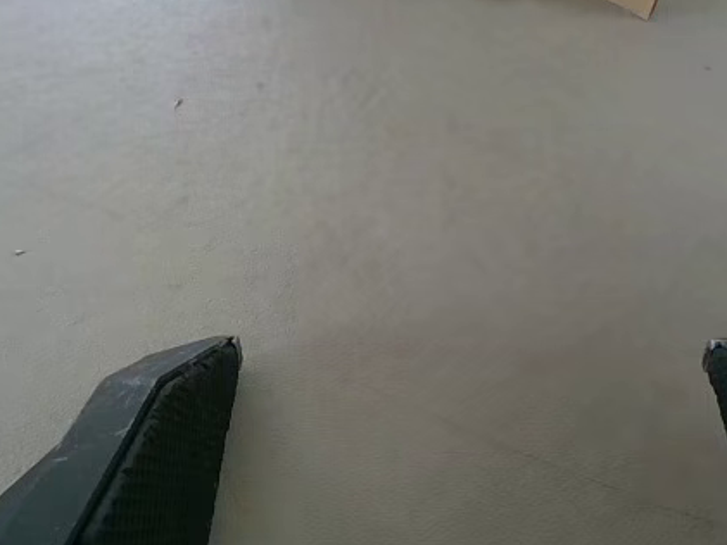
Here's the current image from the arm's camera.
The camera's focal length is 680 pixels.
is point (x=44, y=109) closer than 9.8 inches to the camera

Yes.

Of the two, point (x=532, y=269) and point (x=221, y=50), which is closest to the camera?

Point (x=532, y=269).

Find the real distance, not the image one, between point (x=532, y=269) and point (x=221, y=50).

3.3 inches.

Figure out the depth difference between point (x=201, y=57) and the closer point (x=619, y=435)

2.1 inches.

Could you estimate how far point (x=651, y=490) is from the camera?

3.7 inches.

